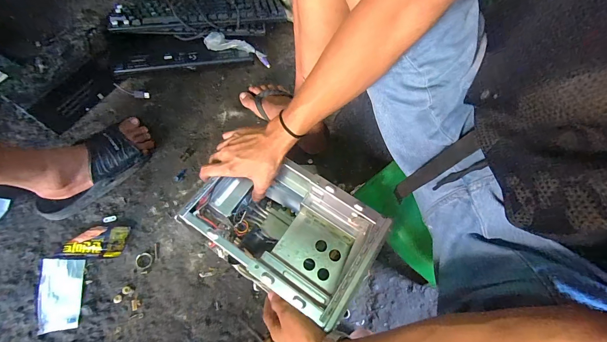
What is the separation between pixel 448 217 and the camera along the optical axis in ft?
1.26

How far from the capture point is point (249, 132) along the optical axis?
0.47 m

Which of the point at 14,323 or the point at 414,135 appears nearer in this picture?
the point at 414,135

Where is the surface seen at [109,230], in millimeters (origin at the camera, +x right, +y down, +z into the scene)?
(-393, 121, 601)

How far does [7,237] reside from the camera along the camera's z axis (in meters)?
0.61

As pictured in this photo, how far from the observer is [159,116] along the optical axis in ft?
2.37

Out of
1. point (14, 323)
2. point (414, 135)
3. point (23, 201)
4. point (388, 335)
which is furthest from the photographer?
point (23, 201)

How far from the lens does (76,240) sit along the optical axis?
0.59 m

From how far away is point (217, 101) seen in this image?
75.4cm

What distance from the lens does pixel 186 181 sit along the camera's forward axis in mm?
664

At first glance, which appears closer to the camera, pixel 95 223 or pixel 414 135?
pixel 414 135

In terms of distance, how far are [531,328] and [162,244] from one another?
1.980ft

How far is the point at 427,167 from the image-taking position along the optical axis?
402mm

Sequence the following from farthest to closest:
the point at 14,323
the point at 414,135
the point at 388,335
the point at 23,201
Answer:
the point at 23,201 → the point at 14,323 → the point at 414,135 → the point at 388,335

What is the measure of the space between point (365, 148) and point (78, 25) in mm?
848

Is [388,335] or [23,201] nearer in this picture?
[388,335]

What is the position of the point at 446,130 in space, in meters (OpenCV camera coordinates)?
(0.188, -0.054, 0.391)

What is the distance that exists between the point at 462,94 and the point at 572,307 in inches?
10.10

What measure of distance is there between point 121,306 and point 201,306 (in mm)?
153

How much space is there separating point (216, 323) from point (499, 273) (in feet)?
1.59

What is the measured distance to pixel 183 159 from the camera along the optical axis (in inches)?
26.99

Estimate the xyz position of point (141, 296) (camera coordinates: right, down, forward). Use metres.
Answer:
(-0.315, 0.245, 0.579)

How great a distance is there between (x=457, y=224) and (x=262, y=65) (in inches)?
24.57
